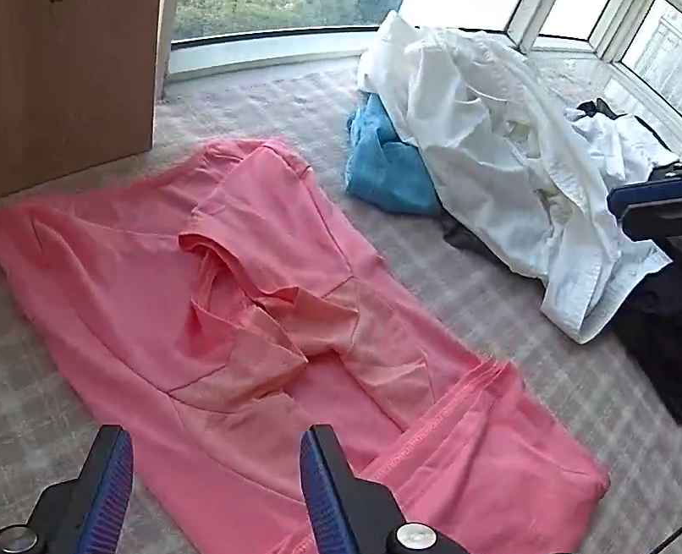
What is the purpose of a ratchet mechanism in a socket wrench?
It allows the handle to swing back without turning the fastener in the reverse direction.
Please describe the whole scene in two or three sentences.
A large pink garment is laid out loosely, with its fabric partly folded and creased. Behind it, white, blue and black fabric items are heaped together near some windows, and a brown panel stands at the upper left. The dark jaws of a gripper, with blue inner surfaces, enter the view from the bottom.
Am I right that the point at 225,337 is closer to the camera than the point at 255,40, or not?
yes
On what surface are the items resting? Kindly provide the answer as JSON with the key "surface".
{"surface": "light-coloured surface with a checked pattern"}
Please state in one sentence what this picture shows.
A pink garment lies spread out in front of a gripper's dark jaws, with a pile of other clothing near the windows behind it.
